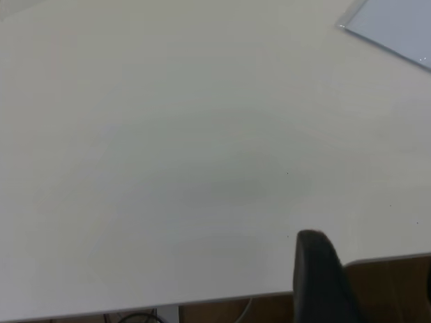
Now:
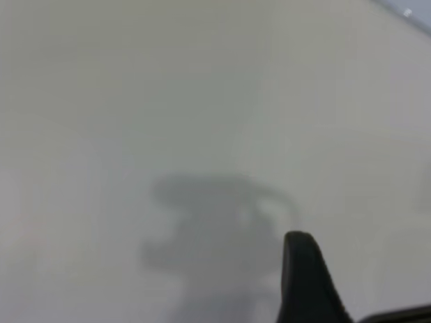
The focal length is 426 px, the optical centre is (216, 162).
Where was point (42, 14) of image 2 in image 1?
[97, 32]
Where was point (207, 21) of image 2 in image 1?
[219, 39]
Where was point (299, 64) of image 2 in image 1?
[289, 68]
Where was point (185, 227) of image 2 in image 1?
[188, 183]
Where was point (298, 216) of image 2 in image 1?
[286, 178]
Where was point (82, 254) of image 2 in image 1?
[95, 200]
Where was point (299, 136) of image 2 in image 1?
[288, 117]
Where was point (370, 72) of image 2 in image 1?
[345, 75]
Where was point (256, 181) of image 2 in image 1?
[251, 149]
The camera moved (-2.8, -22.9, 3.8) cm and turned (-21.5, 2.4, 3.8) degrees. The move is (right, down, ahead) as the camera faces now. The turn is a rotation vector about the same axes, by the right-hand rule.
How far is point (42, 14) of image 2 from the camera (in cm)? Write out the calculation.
Same point in image 1: (97, 32)
Lens distortion: small
Corrected for the turn = (97, 32) rotated by (21.5, -2.4, -3.8) degrees = (32, -168)
Parallax in y = -168 - 14 = -182 px
Pixels from centre = -168 - 162 = -330 px
Depth = (focal length * move down - pixels from centre * move ahead) / parallax = (426 * (-22.9) - (-330) * 3.8) / (-182) = (-9755.4 - (-1254)) / (-182) = -8501.4 / (-182) = 46.7 cm
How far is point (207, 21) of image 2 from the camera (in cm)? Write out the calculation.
Same point in image 1: (219, 39)
Lens distortion: small
Corrected for the turn = (219, 39) rotated by (21.5, -2.4, -3.8) degrees = (184, -166)
Parallax in y = -166 - 21 = -187 px
Pixels from centre = -166 - 162 = -328 px
Depth = (focal length * move down - pixels from centre * move ahead) / parallax = (426 * (-22.9) - (-328) * 3.8) / (-187) = (-9755.4 - (-1246.4)) / (-187) = -8509 / (-187) = 45.5 cm
